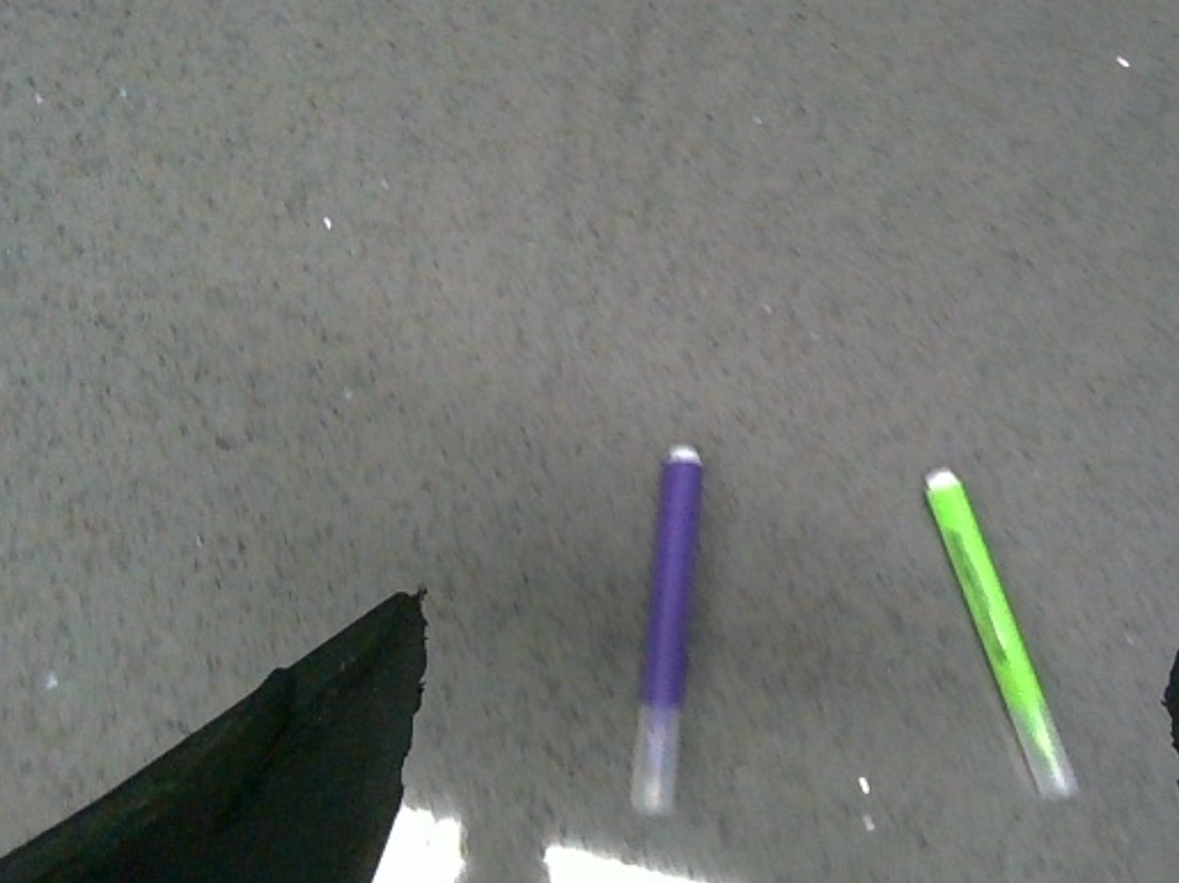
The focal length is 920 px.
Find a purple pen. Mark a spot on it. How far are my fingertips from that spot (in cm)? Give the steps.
Where the fingertips would meet: at (795, 632), depth ≈ 10.2 cm
Purple pen: at (657, 748), depth ≈ 32.7 cm
Forward = object depth − fingertip depth = 32.7 − 10.2 = 22.5 cm
Right of the fingertips ≈ -3.0 cm
Down from the fingertips ≈ 8.9 cm
Distance = √(forward² + right² + down²) = √(22.5² + (-3.0)² + 8.9²) = 24.4 cm
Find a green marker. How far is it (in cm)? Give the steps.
Location: (957, 524)
Opposite edges: (937, 470), (1061, 796)
Apparent size = √((1061 − 937)² + (796 − 470)²) = 349 px
Actual size ≈ 13.5 cm
Distance from the camera = focal length × actual size / apparent size = 920 × 13.5 / 349 = 35.6 cm
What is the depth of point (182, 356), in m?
0.34
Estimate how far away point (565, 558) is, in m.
0.34
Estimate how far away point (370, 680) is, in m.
0.09
